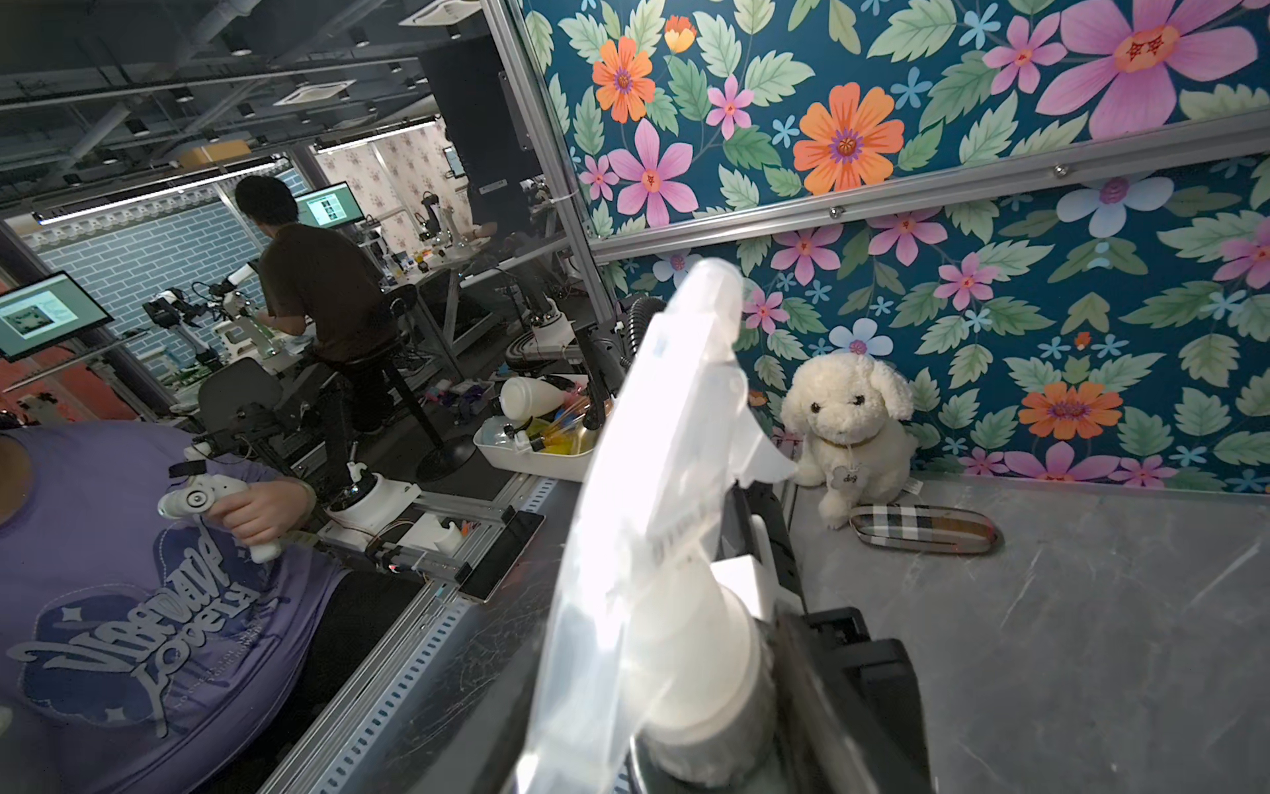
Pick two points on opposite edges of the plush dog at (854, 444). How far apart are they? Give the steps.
True size: about 20.2 cm
Edges: (835, 352), (867, 502)
Apparent size = sqrt((867 - 835)^2 + (502 - 352)^2) = 153 px
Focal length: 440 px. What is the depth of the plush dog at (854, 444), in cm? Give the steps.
Depth = focal length * true size / apparent size = 440 * 20.2 / 153 = 58.1 cm
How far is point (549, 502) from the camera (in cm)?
86.4
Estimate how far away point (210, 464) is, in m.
0.816
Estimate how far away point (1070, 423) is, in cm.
58.5
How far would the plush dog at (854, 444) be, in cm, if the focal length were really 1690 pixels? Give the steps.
Depth = focal length * true size / apparent size = 1690 * 20.2 / 153 = 223.1 cm
